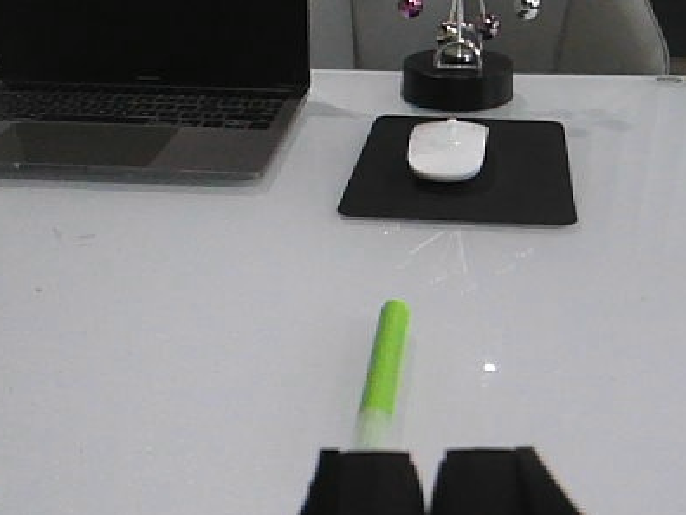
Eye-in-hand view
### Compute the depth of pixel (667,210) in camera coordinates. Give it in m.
0.574 meters

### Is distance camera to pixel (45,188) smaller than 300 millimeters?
no

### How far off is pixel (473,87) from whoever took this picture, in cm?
76.4 centimeters

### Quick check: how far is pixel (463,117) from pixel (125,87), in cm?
31.2 centimeters

